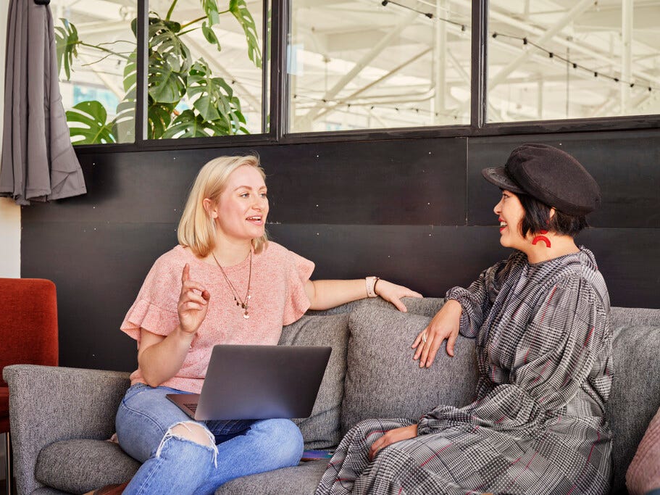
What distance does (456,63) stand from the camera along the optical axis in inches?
130

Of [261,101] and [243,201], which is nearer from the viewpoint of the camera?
[243,201]

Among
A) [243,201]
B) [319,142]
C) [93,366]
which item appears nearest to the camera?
[243,201]

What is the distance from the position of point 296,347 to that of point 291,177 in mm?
1294

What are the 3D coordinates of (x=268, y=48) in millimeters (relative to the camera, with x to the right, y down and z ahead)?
(-254, -821, 3367)

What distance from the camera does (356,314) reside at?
2.55 m

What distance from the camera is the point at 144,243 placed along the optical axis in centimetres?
365

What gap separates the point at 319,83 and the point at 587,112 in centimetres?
119

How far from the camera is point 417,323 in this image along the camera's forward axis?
2455 mm

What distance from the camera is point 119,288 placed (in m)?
3.74

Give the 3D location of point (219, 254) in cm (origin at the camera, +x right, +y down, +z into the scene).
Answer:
(-35, 2, 262)

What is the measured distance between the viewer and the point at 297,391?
86.3 inches

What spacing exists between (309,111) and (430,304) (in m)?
1.11

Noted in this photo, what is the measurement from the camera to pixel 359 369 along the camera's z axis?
2466 mm

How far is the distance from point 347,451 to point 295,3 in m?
2.00

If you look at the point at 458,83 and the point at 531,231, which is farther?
the point at 458,83

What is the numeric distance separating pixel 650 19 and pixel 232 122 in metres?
1.88

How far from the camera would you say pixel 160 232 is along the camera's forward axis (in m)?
3.60

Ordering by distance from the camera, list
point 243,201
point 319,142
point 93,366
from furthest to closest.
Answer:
point 93,366 → point 319,142 → point 243,201

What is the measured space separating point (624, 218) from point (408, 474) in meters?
1.22

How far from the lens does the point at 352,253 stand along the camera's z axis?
311 centimetres

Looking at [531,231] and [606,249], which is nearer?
[531,231]

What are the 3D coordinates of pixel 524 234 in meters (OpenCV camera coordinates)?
(0.52, -0.03, 2.19)
